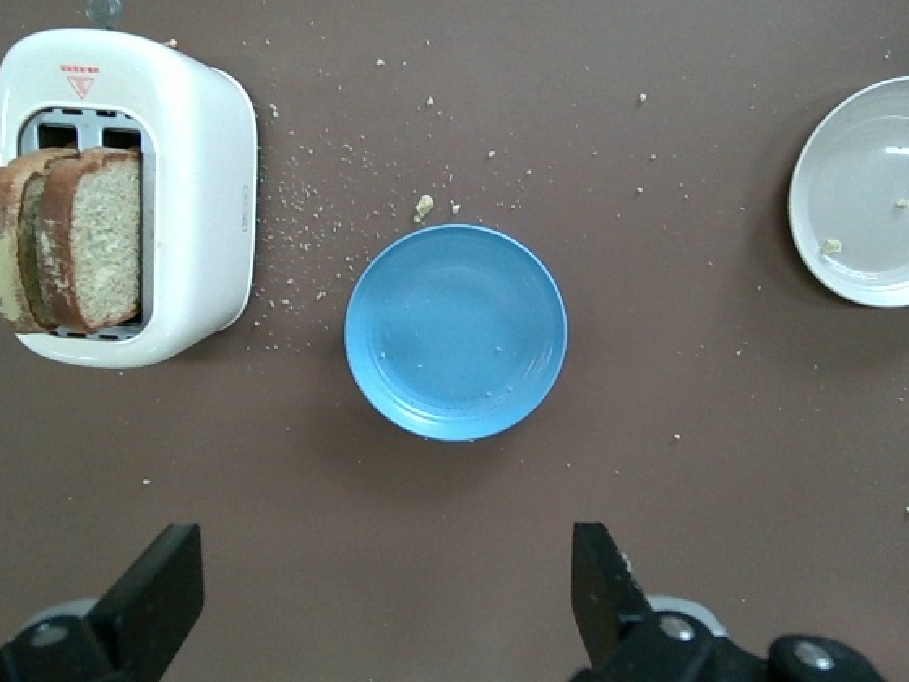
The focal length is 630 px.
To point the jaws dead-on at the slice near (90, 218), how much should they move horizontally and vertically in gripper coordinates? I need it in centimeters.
The alignment correction needed for the slice near (90, 218) in the gripper's frame is 18.3 cm to the left and 9.1 cm up.
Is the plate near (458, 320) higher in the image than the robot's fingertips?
Yes.
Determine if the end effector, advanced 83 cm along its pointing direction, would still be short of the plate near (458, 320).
No.
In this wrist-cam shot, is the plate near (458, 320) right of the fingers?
Yes.
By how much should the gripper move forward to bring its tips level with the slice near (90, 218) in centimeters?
The along-axis distance from the fingertips to the slice near (90, 218) works out to 19.9 cm.
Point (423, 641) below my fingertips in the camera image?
Yes.
